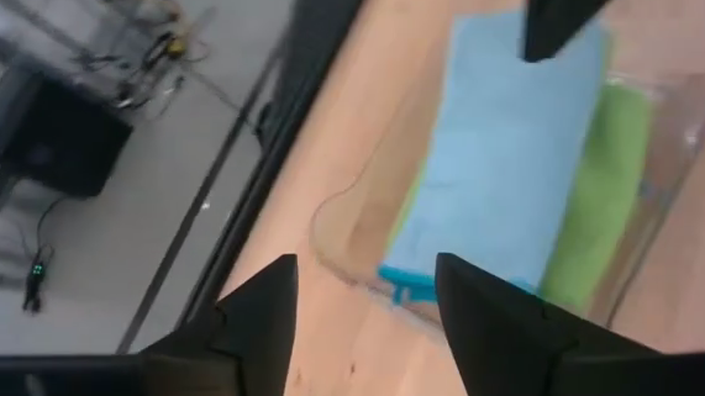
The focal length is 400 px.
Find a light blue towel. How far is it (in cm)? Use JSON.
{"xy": [516, 112], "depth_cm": 25.9}
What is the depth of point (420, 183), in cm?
27.4
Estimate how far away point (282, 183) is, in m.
0.430
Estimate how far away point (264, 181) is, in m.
0.427
